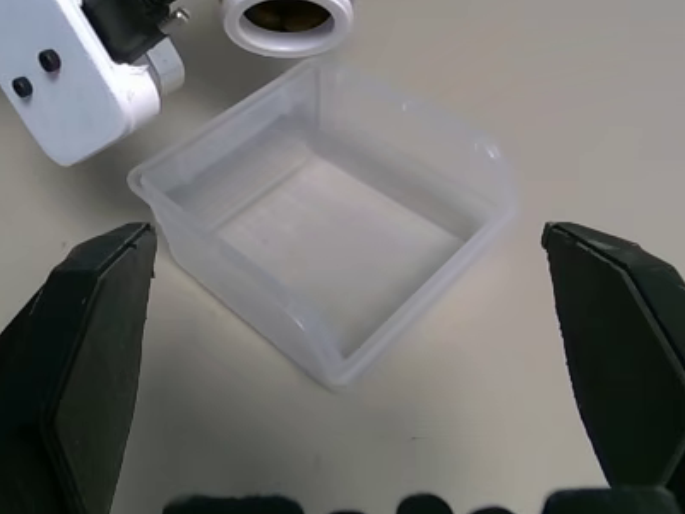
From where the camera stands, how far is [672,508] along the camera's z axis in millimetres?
65

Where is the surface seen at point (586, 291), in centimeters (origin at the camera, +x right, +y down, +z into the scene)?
(3.9, 0.5, 11.3)

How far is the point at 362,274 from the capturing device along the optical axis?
0.900 feet

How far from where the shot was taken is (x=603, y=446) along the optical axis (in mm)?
105

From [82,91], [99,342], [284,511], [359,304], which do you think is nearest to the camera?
[284,511]

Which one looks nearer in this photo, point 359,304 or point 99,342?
point 99,342

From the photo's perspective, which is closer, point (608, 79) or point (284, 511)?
point (284, 511)

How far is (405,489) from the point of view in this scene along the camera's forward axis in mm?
215

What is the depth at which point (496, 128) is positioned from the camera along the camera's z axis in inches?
12.64

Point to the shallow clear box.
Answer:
(248, 277)

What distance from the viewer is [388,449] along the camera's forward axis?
0.736 ft

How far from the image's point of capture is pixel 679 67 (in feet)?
1.120

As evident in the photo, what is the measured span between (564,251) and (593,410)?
0.027 m

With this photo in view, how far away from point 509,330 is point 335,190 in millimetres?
100

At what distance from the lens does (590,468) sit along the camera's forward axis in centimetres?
21.9

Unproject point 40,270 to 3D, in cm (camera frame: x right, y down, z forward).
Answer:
(-12.9, 0.6, 27.9)

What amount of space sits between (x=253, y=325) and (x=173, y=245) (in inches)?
1.93

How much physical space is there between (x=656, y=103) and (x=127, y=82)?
0.257 m
